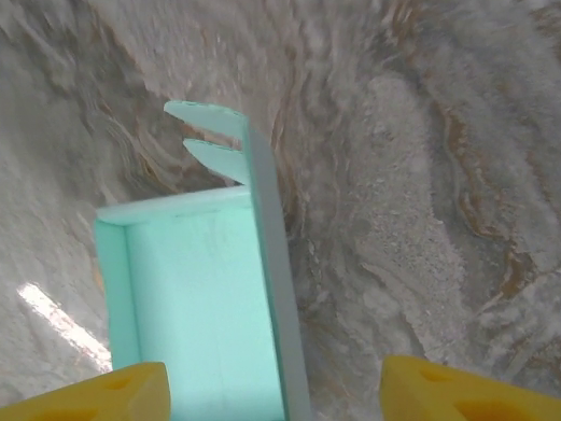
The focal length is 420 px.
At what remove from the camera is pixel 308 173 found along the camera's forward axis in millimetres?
280

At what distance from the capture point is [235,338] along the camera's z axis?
0.273 metres

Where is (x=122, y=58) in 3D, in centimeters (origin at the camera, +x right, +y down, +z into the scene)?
(-11.0, -10.6, 29.1)

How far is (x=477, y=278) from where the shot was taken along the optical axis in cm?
27.1

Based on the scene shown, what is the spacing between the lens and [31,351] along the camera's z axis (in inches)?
10.91

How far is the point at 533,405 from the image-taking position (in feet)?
0.221

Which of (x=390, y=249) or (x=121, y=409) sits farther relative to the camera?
(x=390, y=249)

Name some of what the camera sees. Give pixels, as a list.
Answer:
- paper box [274,284]

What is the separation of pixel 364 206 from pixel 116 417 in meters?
0.229

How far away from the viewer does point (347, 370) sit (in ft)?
0.883

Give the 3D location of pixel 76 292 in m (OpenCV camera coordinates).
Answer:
(-0.138, 0.056, 0.279)

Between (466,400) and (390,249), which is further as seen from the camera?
(390,249)

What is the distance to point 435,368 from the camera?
3.26 inches

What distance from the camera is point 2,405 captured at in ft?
0.903

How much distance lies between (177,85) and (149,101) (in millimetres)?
22

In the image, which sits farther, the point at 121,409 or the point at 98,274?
the point at 98,274

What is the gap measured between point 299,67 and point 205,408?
235 millimetres

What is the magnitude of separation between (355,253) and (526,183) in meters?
0.119
